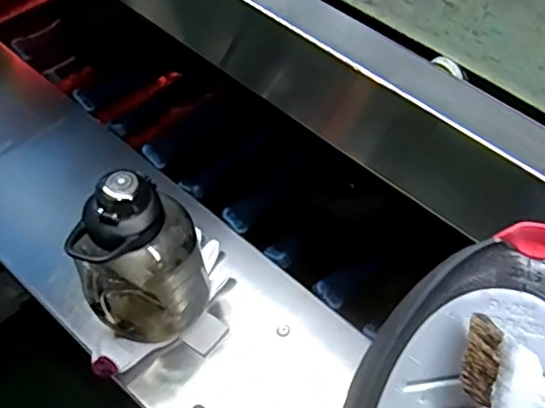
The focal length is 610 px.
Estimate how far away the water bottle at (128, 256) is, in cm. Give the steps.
Edges: (134, 171), (134, 342)
True size ≈ 18.9 cm
Apparent size = 342 − 171 = 171 px
Depth = focal length × true size / apparent size = 610 × 18.9 / 171 = 67.4 cm
